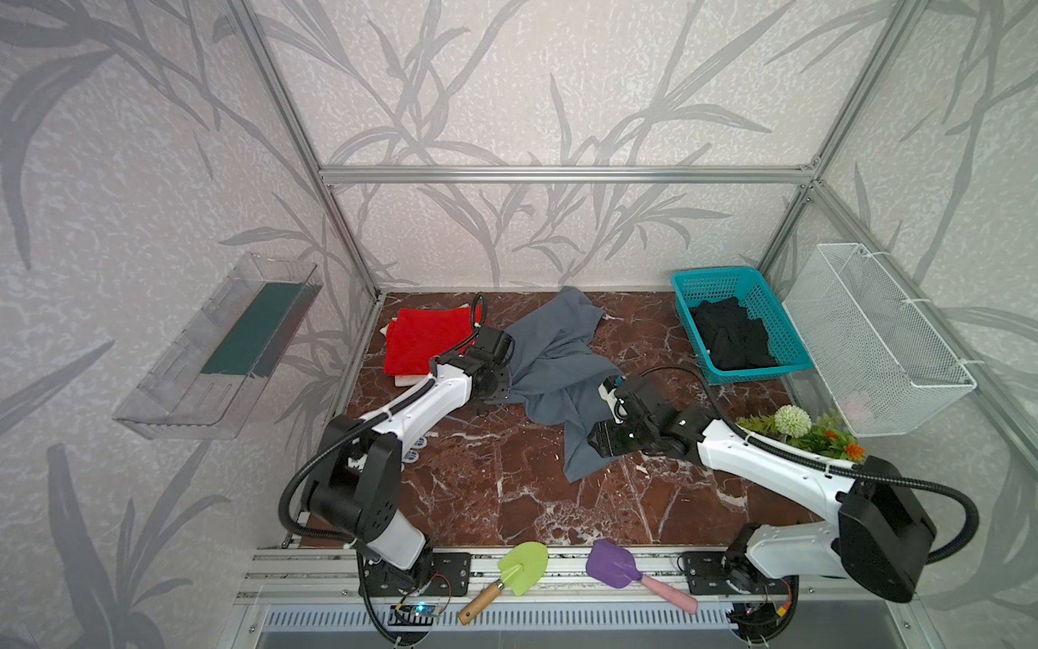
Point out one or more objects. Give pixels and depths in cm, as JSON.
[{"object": "green garden trowel wooden handle", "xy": [521, 567], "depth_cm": 74.9}, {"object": "purple scoop pink handle", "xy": [611, 563], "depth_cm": 75.0}, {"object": "black t-shirt in basket", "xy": [717, 328], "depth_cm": 107.4}, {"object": "teal plastic basket", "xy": [738, 329], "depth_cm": 110.8}]
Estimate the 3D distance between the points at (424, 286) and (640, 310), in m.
0.687
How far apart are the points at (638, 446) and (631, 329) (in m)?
0.500
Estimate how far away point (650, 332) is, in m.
1.146
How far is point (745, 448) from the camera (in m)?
0.534
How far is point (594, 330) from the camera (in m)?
1.124
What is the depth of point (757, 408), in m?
0.985
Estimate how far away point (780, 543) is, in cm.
58.0
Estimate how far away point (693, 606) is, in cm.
70.4
